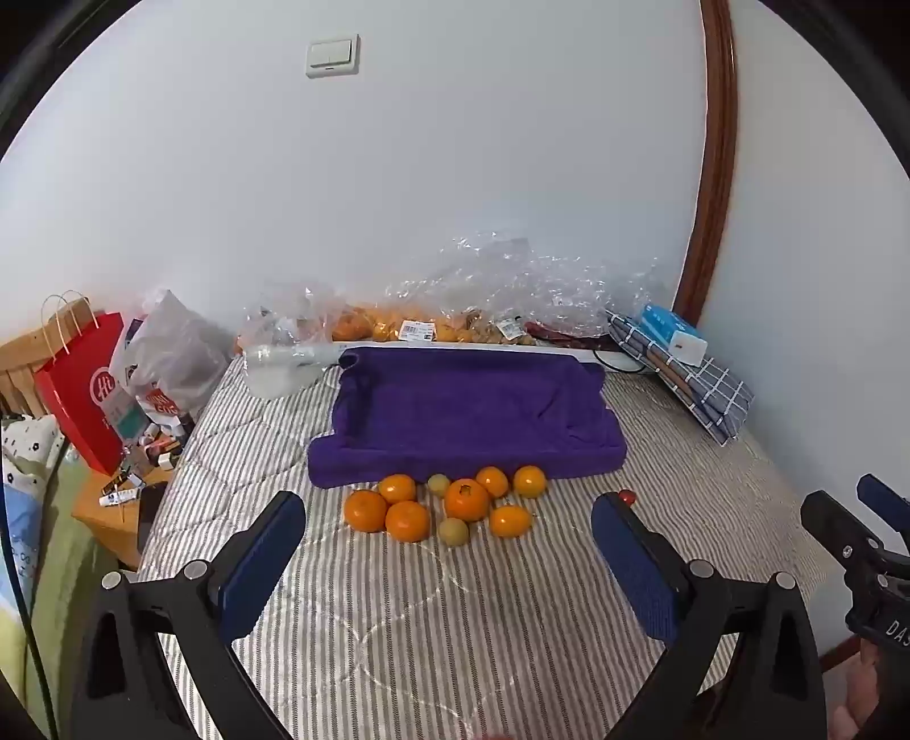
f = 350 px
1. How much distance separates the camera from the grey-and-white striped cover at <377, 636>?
Estimated at 22.9 cm.
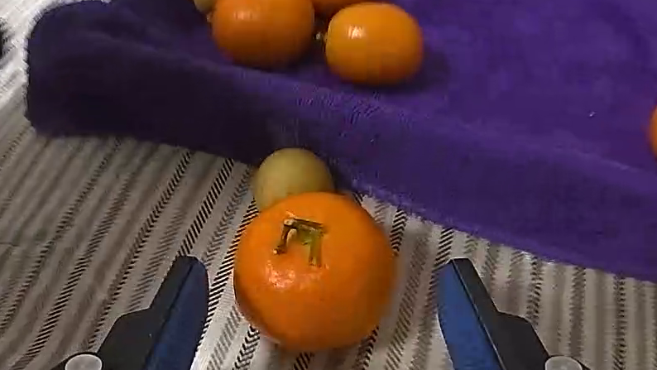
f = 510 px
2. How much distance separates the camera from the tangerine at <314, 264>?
Estimated at 11.5 cm.
